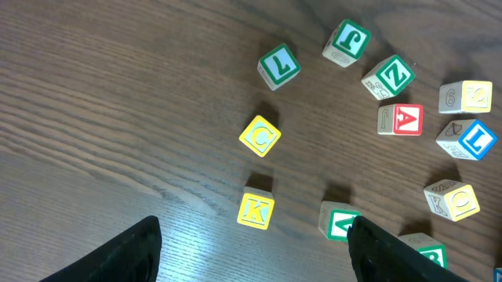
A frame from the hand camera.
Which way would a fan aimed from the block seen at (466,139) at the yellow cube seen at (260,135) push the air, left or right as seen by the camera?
Left.

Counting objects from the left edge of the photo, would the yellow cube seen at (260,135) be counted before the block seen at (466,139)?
Yes.

